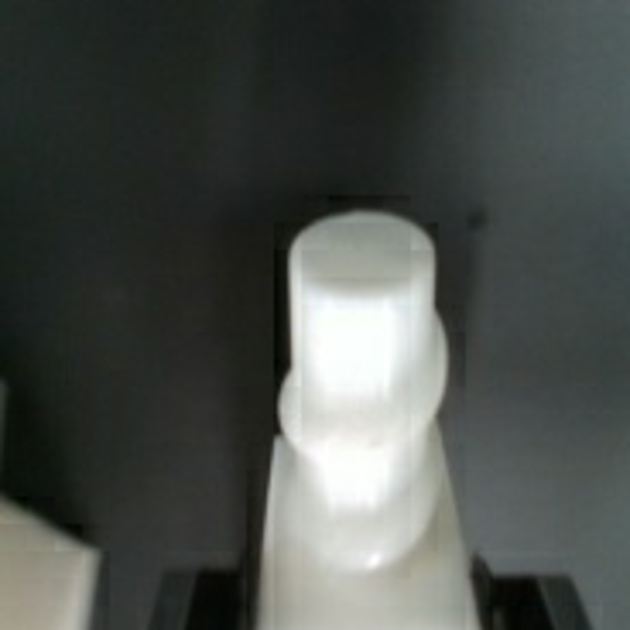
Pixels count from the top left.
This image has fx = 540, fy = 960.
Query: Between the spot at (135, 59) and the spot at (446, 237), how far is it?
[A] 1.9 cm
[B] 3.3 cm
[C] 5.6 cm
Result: [C]
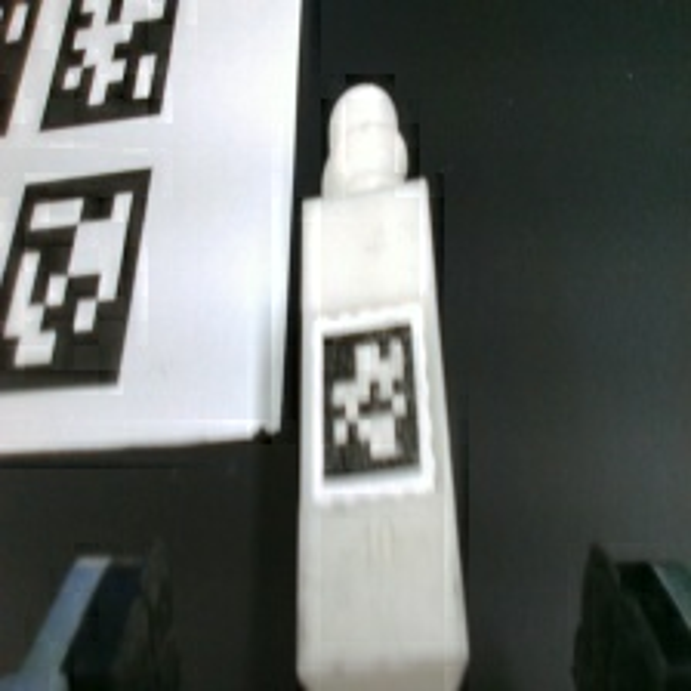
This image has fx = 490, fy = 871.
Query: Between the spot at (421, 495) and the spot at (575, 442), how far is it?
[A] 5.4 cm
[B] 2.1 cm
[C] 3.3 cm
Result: [A]
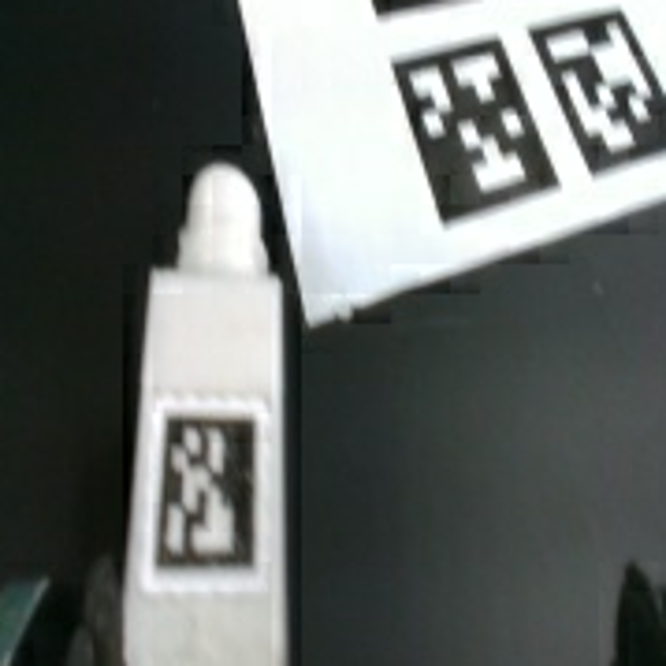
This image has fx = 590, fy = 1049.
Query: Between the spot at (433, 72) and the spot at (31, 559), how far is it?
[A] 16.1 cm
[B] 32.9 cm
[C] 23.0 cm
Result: [A]
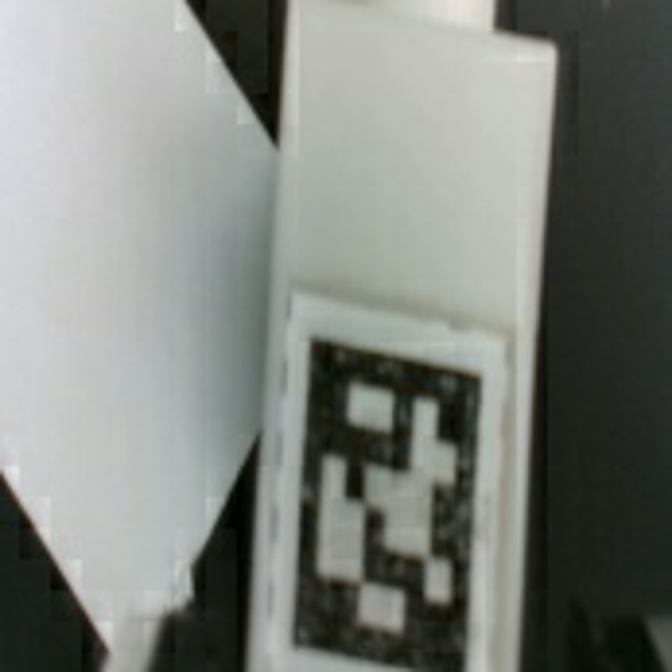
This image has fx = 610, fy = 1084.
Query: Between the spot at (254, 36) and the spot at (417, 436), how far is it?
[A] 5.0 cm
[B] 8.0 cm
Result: [A]
